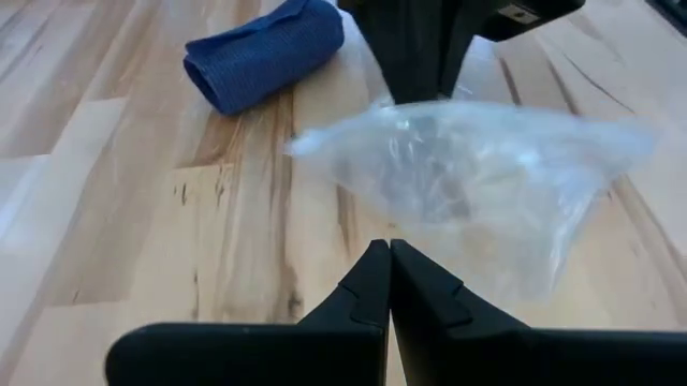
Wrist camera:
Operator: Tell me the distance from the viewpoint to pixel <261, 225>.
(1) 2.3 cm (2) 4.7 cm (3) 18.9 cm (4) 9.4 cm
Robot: 3
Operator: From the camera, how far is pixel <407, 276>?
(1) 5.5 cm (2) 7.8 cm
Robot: 2
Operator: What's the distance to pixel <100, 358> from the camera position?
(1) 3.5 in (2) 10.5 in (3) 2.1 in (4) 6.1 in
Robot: 4
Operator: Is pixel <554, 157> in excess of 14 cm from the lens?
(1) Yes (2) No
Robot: 1
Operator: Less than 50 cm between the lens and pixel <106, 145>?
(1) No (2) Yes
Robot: 2
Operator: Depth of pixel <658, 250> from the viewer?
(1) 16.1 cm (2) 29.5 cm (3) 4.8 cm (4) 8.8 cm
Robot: 1
